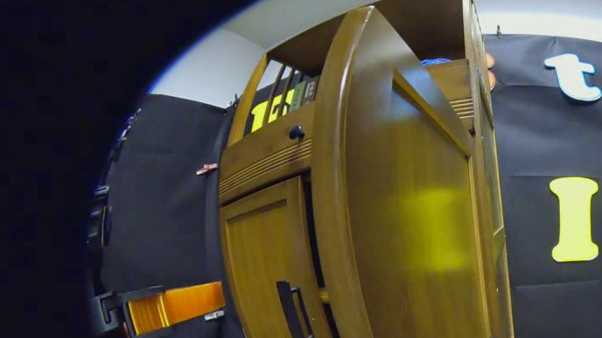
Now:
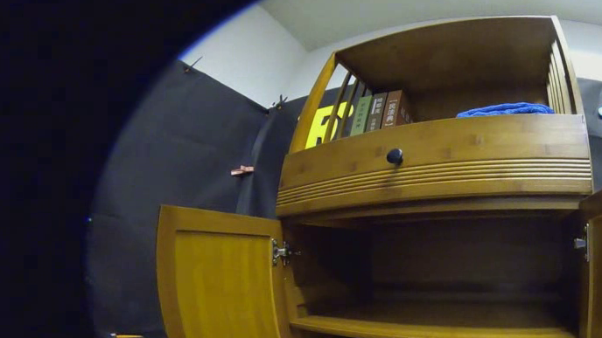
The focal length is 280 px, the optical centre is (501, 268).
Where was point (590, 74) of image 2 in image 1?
[540, 31]
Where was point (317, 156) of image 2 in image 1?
[244, 146]
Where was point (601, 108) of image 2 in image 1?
[547, 60]
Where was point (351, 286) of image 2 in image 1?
hidden
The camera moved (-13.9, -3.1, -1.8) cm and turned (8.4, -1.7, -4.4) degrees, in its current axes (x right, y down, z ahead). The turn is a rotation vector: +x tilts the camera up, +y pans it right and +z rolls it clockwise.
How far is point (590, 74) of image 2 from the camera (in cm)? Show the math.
Same point in image 1: (540, 31)
Lens distortion: too large to triangulate
Depth ≈ 94.7 cm
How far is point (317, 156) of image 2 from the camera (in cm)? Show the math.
Same point in image 1: (244, 146)
Lens distortion: too large to triangulate
Depth ≈ 39.0 cm
